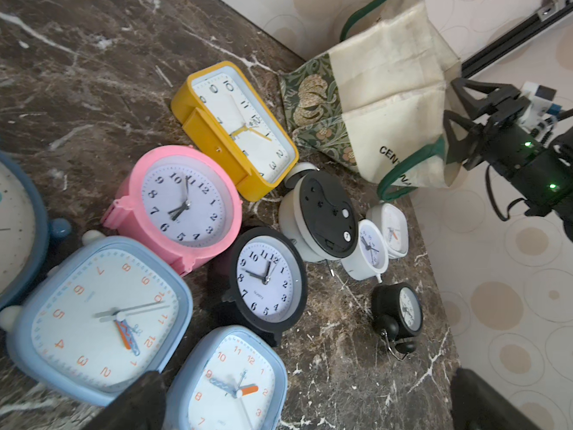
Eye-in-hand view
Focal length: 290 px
The yellow clock near (220, 109) — how far ahead of the fingertips along the approach axis? -> ~11.8 in
Relative move from jaws to the canvas bag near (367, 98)? -> right: 3.6 in / up: 1.7 in / forward: 16.4 in
Looking at the image, is the black alarm clock near (257, 279) situated on the gripper's left or right? -> left
Vertically, in the tool's frame, how far is it from the tool tip's line to the yellow clock near (220, 109)? -> up: 1.7 in
